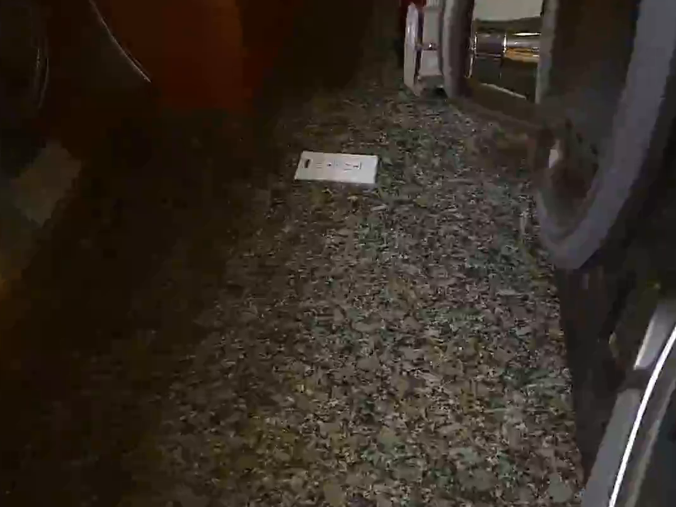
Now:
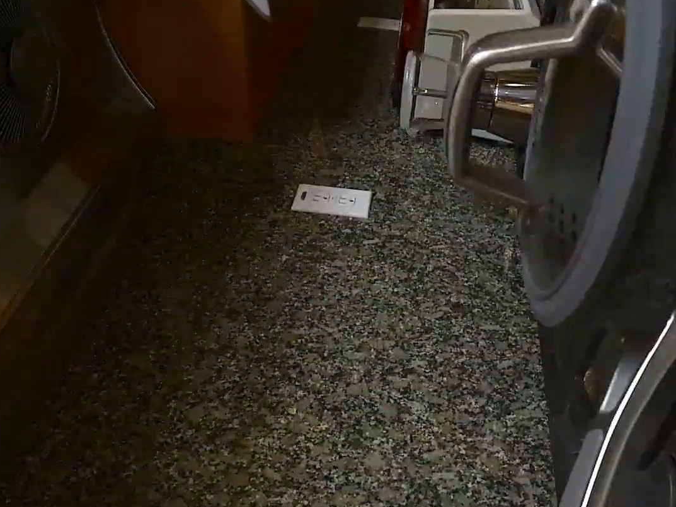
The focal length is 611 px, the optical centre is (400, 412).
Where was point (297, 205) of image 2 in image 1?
[299, 173]
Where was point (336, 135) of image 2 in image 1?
[339, 100]
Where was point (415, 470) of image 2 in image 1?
[431, 445]
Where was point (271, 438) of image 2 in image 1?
[278, 417]
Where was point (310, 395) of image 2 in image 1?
[318, 370]
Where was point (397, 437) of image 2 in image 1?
[411, 411]
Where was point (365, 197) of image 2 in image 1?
[371, 162]
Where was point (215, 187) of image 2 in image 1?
[214, 160]
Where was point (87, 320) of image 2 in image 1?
[85, 302]
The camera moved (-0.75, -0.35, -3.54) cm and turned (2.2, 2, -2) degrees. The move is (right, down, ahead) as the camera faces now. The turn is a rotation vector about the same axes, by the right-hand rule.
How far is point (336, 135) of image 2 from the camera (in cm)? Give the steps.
Match in image 1: (339, 100)
Lens distortion: too large to triangulate
Depth ≈ 103.2 cm
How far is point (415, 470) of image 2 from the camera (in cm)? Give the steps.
Match in image 1: (431, 445)
Lens distortion: small
Without the rotation = (431, 445) rotated by (-2.2, -2, 2) degrees = (408, 469)
Disparity in x = 408 - 415 = -7 px, too small to triangulate
Depth ≈ 61.5 cm
